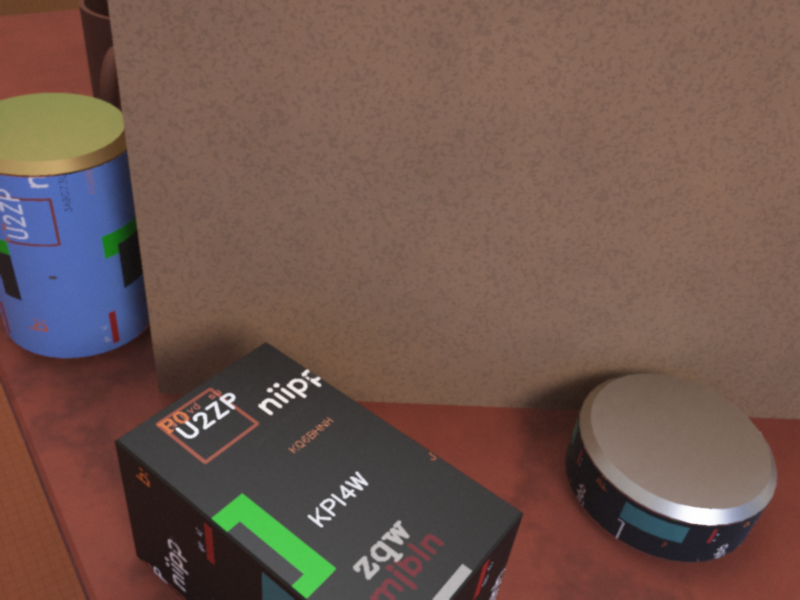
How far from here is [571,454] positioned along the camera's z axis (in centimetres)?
34.6

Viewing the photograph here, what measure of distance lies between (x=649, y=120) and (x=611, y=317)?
9.7 cm

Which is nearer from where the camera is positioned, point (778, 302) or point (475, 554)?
point (475, 554)

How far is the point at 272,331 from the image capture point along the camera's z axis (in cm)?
34.8

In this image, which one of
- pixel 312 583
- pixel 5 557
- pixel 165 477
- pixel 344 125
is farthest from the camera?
pixel 5 557

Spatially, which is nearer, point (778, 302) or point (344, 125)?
point (344, 125)

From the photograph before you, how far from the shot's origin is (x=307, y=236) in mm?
317

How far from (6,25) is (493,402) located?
59.1 cm

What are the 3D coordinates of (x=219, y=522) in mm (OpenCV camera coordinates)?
(-56, 69, 238)

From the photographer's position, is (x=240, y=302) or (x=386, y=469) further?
(x=240, y=302)

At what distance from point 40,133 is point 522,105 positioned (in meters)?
0.205

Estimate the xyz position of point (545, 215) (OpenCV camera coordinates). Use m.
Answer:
(0.060, -0.035, 0.315)

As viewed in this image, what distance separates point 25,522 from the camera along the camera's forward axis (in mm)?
1186

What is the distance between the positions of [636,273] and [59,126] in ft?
0.855

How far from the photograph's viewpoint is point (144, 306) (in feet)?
1.277

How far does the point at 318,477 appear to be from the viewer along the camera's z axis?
255 millimetres

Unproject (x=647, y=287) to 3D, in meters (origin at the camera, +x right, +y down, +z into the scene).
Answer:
(0.110, -0.006, 0.341)

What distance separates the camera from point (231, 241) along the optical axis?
31.7 centimetres

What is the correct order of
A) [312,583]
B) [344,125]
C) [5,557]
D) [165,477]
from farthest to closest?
1. [5,557]
2. [344,125]
3. [165,477]
4. [312,583]

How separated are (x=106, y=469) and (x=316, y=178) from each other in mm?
156

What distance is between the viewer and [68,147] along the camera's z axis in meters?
0.325

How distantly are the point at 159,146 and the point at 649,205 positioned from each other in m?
0.194

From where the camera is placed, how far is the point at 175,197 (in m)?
0.303
